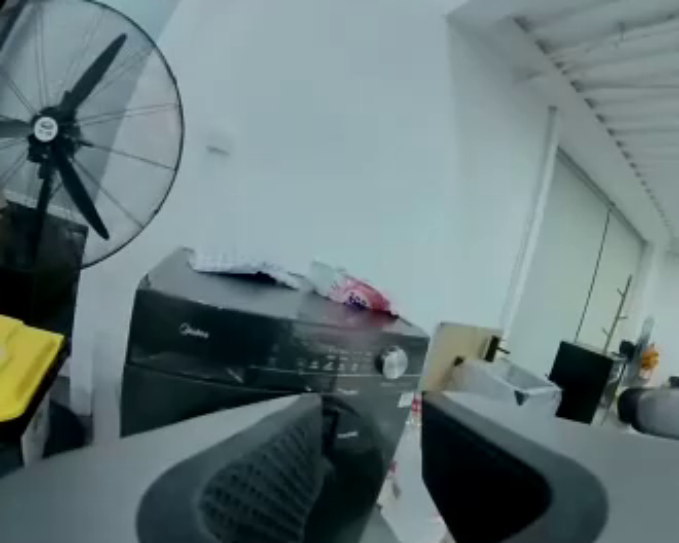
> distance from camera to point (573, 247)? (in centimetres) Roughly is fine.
About 253 cm.
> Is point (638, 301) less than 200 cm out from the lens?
No.
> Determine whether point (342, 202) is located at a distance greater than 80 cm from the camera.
Yes.
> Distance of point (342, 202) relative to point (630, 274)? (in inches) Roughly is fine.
About 186 in.
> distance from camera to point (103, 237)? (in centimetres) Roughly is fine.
About 81 cm.
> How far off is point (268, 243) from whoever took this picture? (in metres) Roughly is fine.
About 1.26 m.
